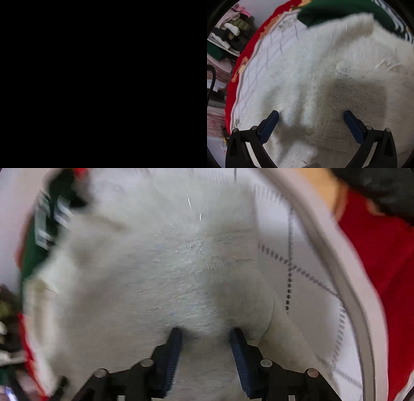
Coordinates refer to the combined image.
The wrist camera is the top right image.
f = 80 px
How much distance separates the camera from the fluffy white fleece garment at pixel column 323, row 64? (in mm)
Estimated at 143 mm.
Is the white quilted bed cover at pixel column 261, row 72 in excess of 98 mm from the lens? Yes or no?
Yes
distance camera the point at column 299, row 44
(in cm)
It's about 19 cm away.
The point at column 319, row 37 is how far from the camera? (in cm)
It's about 16 cm away.
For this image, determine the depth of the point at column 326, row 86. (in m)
It's about 0.13 m away.
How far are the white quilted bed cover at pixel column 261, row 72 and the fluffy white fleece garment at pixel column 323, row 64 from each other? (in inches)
8 in
